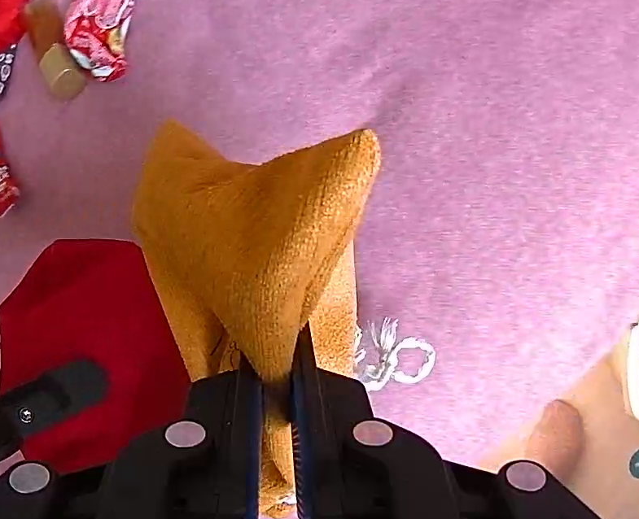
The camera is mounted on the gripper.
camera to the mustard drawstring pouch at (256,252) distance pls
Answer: approx. 9.9 centimeters
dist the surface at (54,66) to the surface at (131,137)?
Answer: approx. 9.5 centimeters
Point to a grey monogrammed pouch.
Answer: no grey monogrammed pouch visible
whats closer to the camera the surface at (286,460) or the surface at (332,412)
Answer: the surface at (332,412)
